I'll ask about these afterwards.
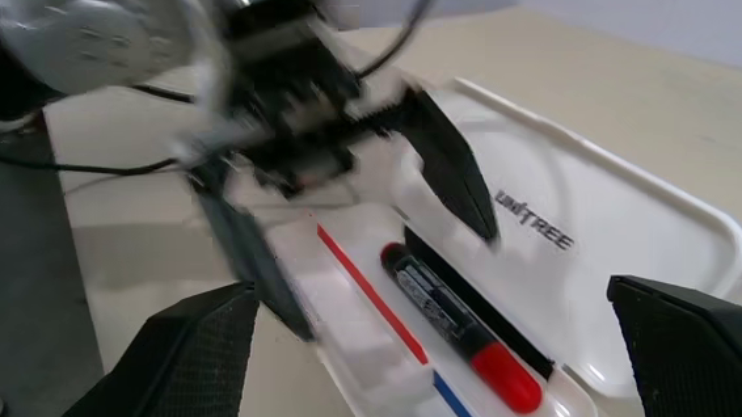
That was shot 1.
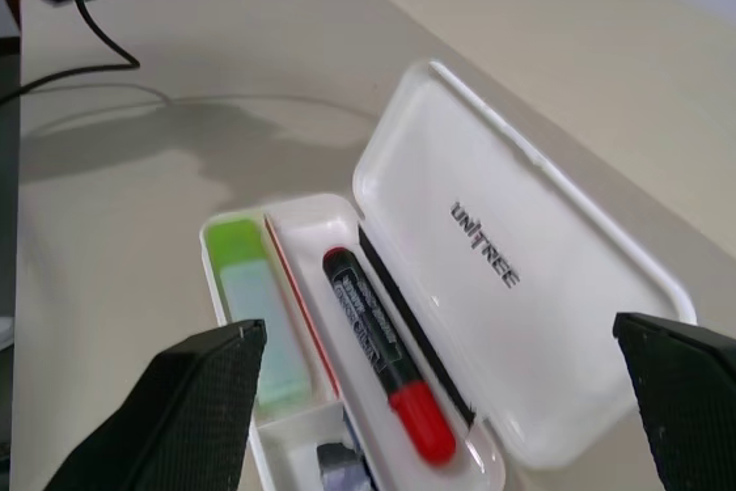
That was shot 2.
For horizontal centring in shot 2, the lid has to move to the left.
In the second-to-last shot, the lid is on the right.
